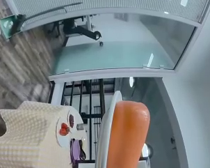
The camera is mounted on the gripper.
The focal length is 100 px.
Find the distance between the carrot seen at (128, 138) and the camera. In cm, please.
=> ~9.6 centimeters
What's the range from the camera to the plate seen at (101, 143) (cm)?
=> ~8.6 centimeters
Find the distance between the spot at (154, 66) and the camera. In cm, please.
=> ~172.1 centimeters
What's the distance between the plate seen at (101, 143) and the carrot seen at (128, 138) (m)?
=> ~0.030 meters
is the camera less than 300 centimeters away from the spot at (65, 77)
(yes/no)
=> yes
